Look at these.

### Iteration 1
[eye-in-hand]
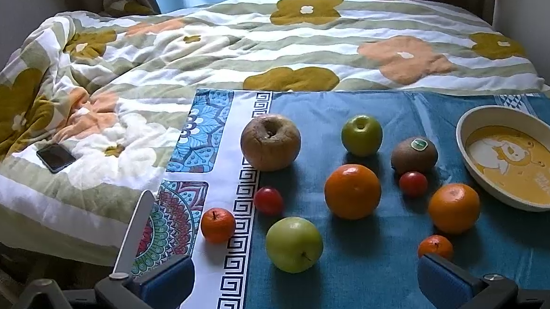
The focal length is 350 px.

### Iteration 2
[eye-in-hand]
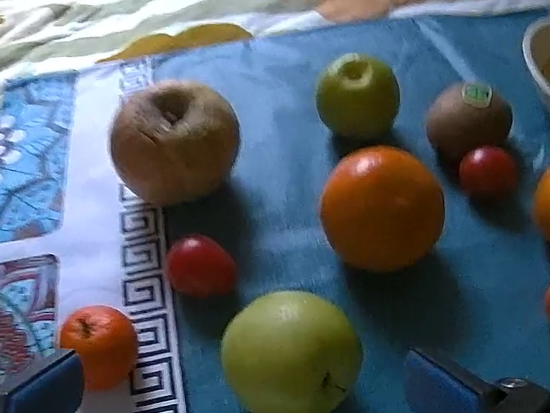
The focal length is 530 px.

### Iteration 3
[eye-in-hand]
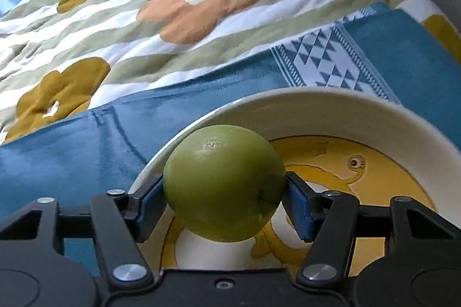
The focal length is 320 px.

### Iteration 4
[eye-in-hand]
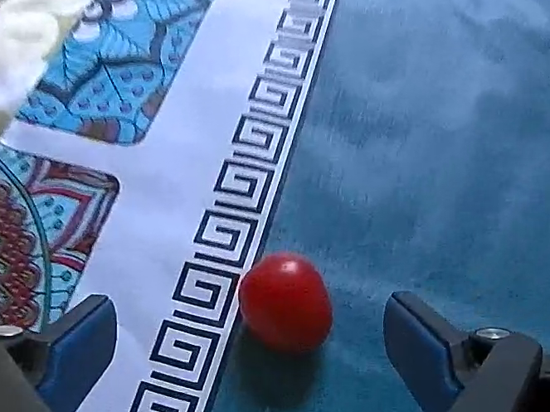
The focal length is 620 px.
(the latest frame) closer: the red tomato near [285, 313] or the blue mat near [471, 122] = The red tomato.
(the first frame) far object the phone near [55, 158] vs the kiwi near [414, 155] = The phone.
